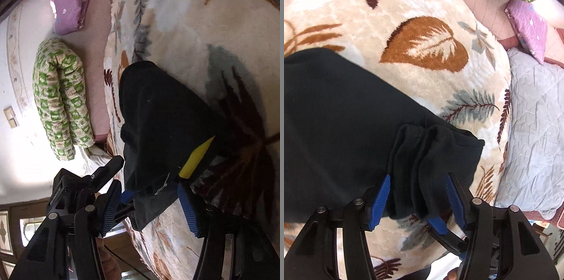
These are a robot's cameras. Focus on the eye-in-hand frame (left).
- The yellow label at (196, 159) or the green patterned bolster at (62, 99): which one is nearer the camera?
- The yellow label.
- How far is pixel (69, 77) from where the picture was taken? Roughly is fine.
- 357 mm.
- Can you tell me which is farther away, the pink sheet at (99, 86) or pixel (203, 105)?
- The pink sheet at (99, 86).
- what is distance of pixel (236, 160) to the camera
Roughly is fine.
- 67 mm.
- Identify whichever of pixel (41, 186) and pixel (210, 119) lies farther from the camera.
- Pixel (41, 186).
